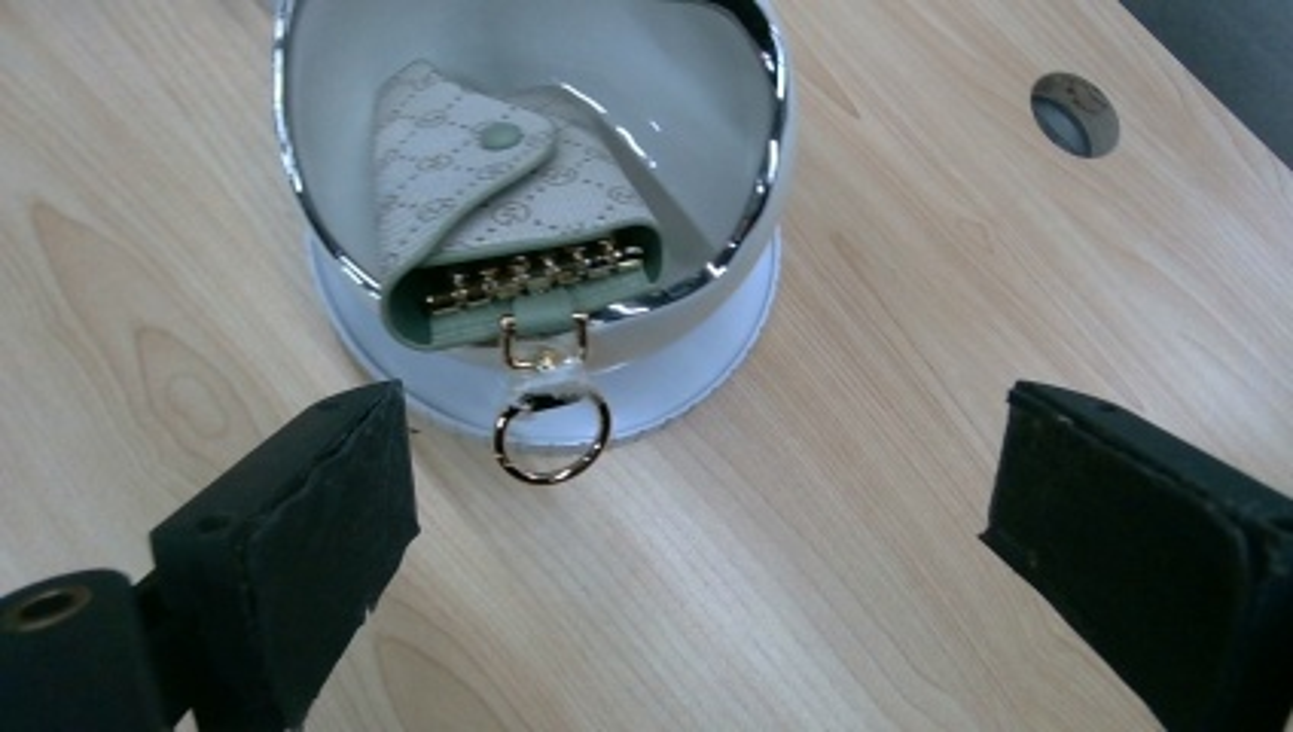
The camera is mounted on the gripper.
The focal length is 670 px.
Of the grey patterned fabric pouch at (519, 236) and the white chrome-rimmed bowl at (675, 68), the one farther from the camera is the white chrome-rimmed bowl.
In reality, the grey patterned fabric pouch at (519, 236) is 5.8 cm wide.
